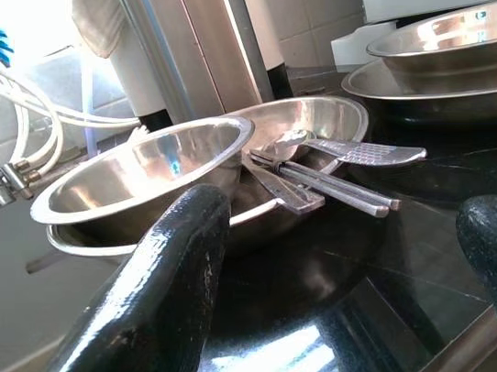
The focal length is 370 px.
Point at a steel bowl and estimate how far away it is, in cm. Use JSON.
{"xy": [168, 163], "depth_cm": 24.0}
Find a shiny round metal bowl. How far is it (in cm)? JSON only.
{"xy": [473, 45], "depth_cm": 20.3}
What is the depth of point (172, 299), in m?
0.062
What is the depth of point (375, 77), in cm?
29.1
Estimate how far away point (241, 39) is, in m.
0.347
